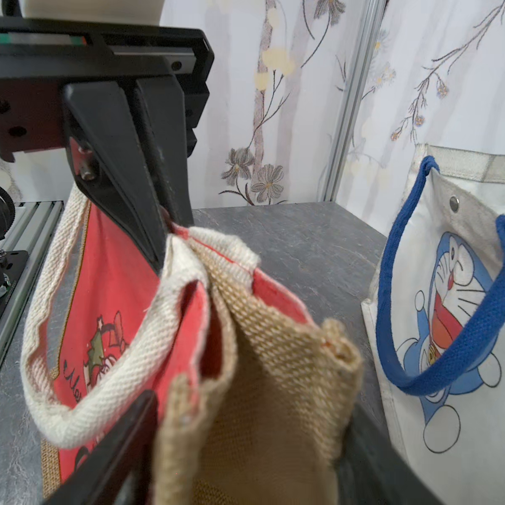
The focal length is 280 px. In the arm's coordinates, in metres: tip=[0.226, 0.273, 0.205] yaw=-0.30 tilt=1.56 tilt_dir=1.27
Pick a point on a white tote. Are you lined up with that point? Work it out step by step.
White tote: pixel (500, 306)
Going straight down, the gripper lands: below the image
Error right in the image ≈ 0.149 m
Error up in the image ≈ 0.069 m
Image right, in the arm's axes = (cos(yaw), sin(yaw)) = (cos(-0.30), sin(-0.30)) = (0.955, -0.296)
Image up, in the arm's axes = (-sin(yaw), cos(yaw)) = (0.296, 0.955)
Move = error right × image right + error up × image up = 0.149 × (0.955, -0.296) + 0.069 × (0.296, 0.955) = (0.163, 0.022) m
Goal = tip + move = (0.226, 0.273) + (0.163, 0.022) = (0.389, 0.295) m
Length of the move = √(0.163² + 0.022²) = 0.164 m
Lined up (within 0.02 m)? 0.164 ≥ 0.02, so no
